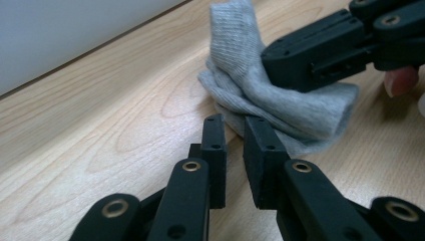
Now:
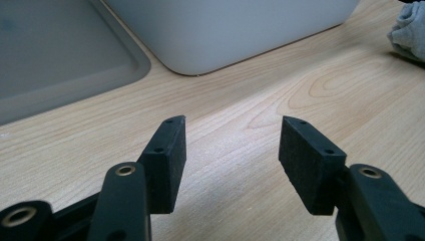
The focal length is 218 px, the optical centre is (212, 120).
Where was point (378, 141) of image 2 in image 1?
hidden
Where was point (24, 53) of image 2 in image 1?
out of view
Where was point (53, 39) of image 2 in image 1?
out of view
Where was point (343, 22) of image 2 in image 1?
out of view
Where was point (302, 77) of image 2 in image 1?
[159, 81]
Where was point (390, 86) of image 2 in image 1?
hidden
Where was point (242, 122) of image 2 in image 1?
[9, 210]
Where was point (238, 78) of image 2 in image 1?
[38, 108]
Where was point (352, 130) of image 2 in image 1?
hidden
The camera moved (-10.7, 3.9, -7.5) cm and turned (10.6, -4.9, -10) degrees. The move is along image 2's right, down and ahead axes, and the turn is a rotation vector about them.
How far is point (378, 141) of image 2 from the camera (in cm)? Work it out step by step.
Same point in image 1: hidden, so can't triangulate
Depth ~ 17.0 cm
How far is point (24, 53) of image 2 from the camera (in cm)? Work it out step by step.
Same point in image 1: out of view, so can't triangulate
Depth ~ 18.5 cm
